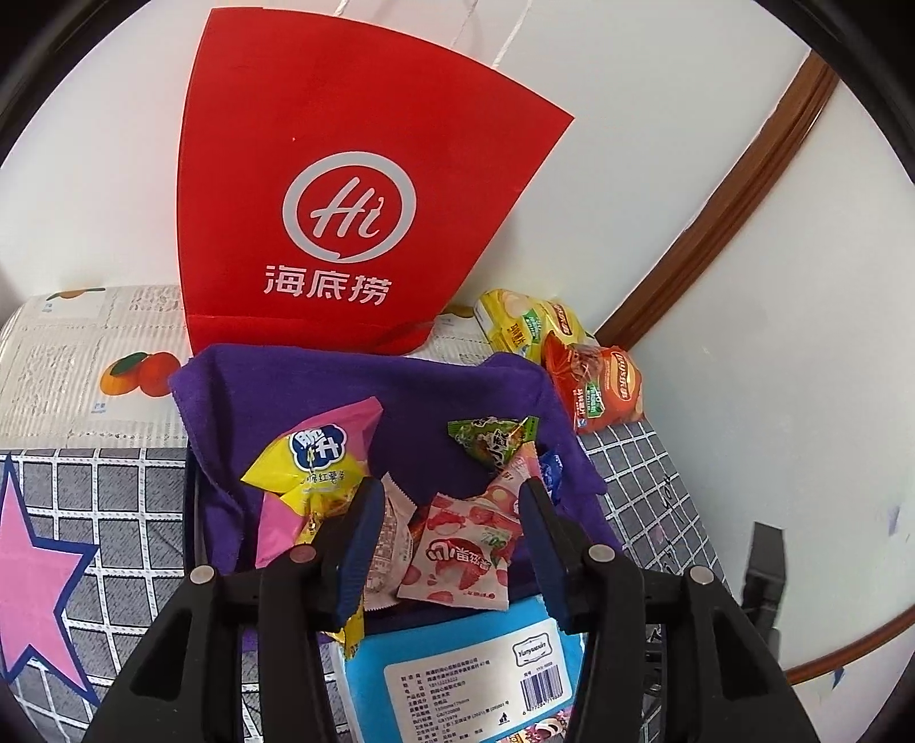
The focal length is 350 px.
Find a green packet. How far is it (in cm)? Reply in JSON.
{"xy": [490, 439], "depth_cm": 28.4}
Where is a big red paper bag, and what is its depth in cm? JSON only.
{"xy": [354, 163], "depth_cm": 16.0}
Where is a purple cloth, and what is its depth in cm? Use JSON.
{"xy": [236, 395], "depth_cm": 23.0}
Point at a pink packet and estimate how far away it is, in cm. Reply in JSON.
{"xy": [458, 568], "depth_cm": 19.9}
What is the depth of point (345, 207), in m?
0.185
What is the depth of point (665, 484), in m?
0.425
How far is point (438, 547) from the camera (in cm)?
20.5
